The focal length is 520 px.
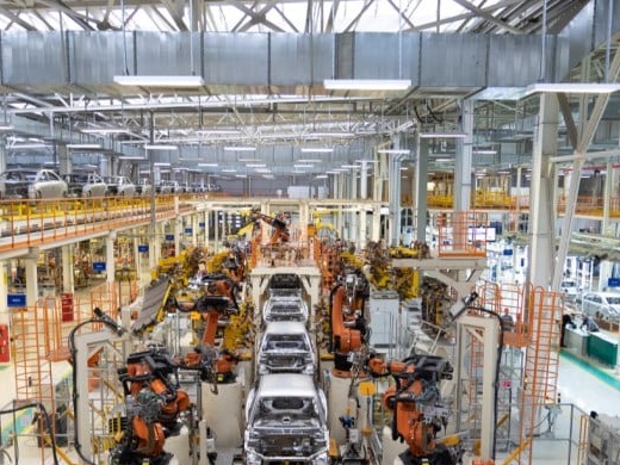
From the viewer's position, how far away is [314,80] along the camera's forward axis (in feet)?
29.7

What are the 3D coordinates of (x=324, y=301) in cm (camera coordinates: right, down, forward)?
(42, 196, 1490)

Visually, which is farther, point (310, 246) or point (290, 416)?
point (310, 246)

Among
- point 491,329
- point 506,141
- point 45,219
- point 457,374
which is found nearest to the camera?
point 491,329

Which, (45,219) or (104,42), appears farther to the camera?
(45,219)

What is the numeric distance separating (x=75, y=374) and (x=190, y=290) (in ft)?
27.9

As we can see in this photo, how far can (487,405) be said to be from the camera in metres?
7.83

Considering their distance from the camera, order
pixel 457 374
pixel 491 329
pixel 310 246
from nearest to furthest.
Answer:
pixel 491 329 < pixel 457 374 < pixel 310 246

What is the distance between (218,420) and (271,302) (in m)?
4.26

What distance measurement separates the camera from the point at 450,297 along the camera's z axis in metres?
16.8

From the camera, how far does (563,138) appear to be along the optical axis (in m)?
22.8

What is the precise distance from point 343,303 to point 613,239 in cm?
1057

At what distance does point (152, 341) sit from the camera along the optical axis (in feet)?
39.9

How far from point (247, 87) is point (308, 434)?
5887mm

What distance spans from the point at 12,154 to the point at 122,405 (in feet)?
103

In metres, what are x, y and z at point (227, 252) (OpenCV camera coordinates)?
(-3.02, 0.72, 18.97)

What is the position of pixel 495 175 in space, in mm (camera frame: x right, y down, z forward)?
(12525, -3826, 35630)

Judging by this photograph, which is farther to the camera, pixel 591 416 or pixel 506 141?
pixel 506 141

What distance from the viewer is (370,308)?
16.0 m

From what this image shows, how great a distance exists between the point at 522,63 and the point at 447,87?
4.28ft

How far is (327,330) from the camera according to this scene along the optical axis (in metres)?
12.9

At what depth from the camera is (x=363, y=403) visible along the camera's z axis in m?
9.80

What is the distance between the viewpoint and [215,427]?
379 inches
